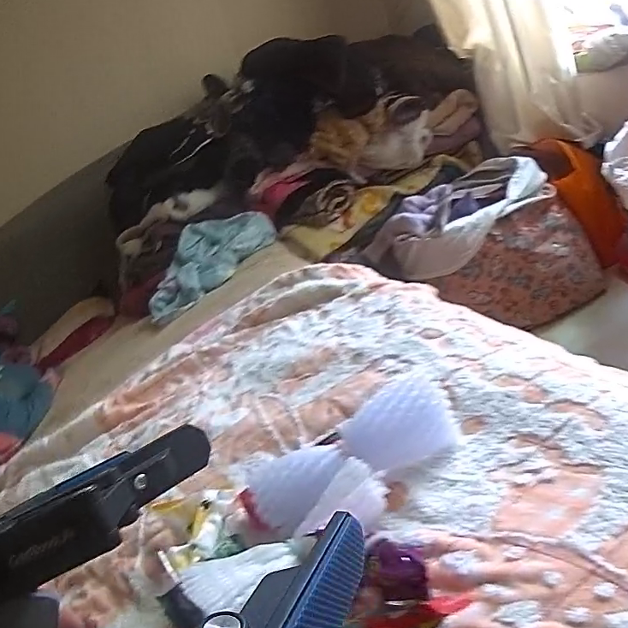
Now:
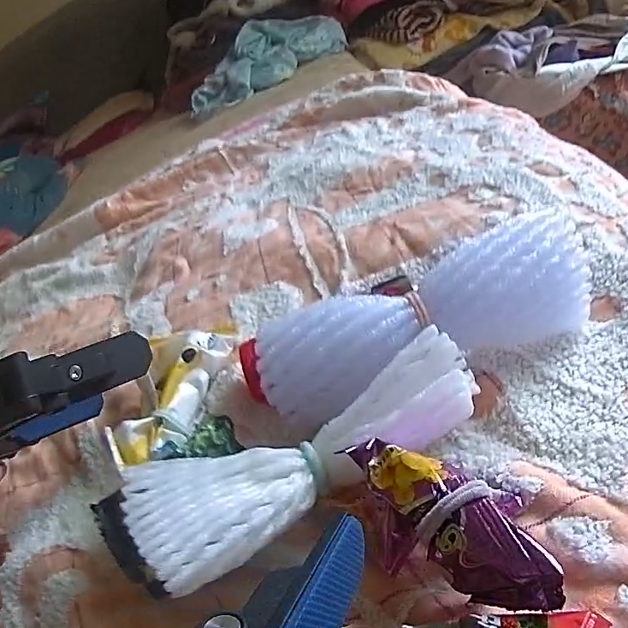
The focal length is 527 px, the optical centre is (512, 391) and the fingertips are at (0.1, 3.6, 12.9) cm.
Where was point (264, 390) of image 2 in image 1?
[260, 515]
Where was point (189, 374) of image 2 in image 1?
[208, 517]
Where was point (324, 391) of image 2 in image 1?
[296, 508]
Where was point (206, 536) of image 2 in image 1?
[236, 591]
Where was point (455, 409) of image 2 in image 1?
[370, 504]
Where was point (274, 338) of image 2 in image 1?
[259, 483]
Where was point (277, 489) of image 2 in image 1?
[275, 565]
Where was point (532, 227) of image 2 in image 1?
[405, 382]
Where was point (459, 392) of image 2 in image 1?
[369, 492]
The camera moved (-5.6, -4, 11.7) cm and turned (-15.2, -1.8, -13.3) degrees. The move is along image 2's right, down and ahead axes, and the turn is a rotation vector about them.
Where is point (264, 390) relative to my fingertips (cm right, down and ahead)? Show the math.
Same point in image 1: (260, 515)
Lens distortion: too large to triangulate
Depth ≈ 20.4 cm
Right of the camera ≈ -10.4 cm
Down from the camera ≈ 0.0 cm
Offset = (right, down, depth) - fingertips = (-10.4, 0.0, 20.4) - (0.1, 3.6, 12.9) = (-10.5, -3.6, 7.5) cm
Between the fingers? no
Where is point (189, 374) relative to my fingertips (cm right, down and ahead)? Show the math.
Same point in image 1: (208, 517)
Lens distortion: too large to triangulate
Depth ≈ 21.7 cm
Right of the camera ≈ -15.4 cm
Down from the camera ≈ -0.8 cm
Offset = (right, down, depth) - fingertips = (-15.4, -0.8, 21.7) - (0.1, 3.6, 12.9) = (-15.5, -4.4, 8.8) cm
Between the fingers? no
